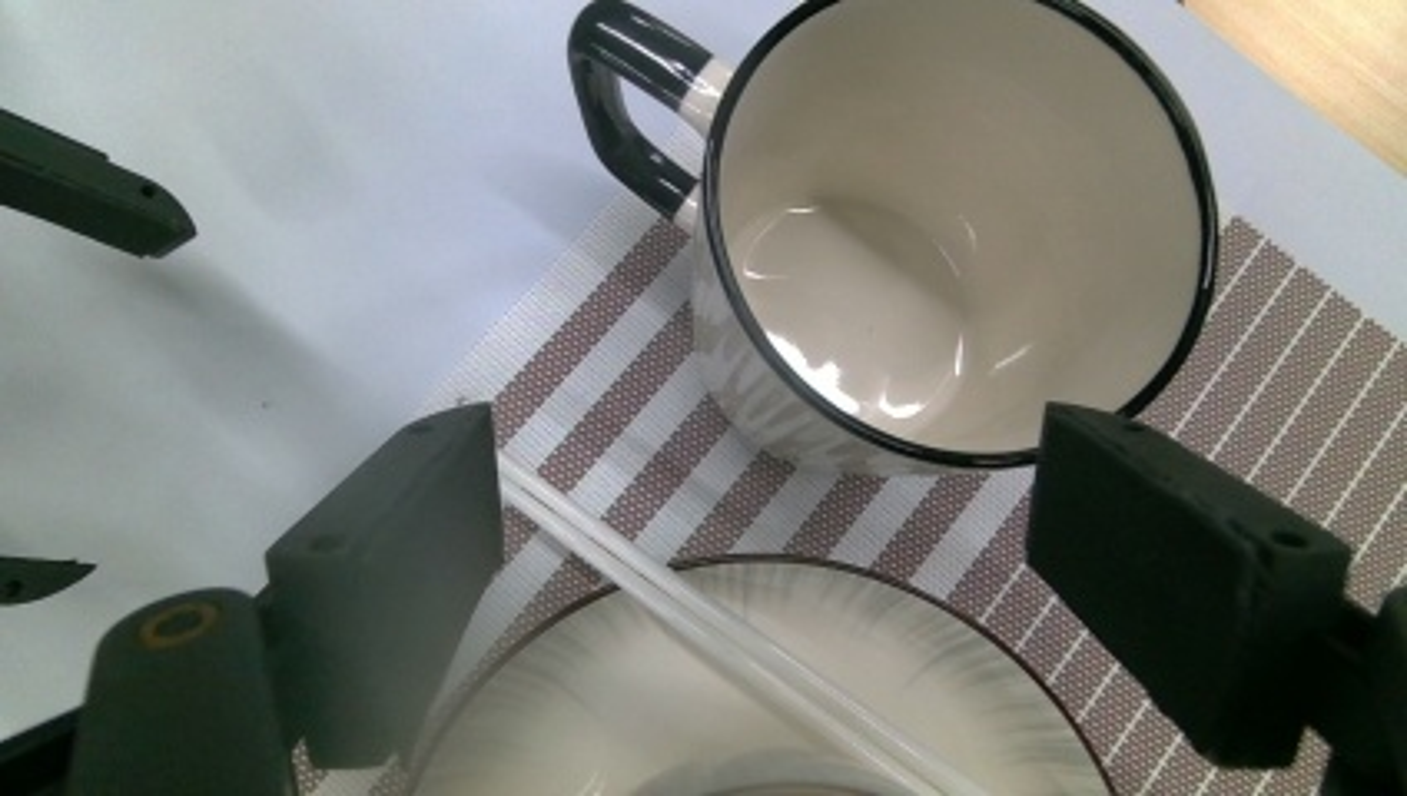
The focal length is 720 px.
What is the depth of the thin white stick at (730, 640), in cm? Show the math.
True size ≈ 1.2 cm
Opposite edges: (713, 664), (744, 621)
Size in pixels = √((744 - 713)² + (664 - 621)²) = 53 px
Depth = focal length × true size / size in pixels = 720 × 1.2 / 53 = 16.3 cm
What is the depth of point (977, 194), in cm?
18.7
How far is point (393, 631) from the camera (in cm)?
7.0
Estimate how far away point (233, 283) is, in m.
0.212
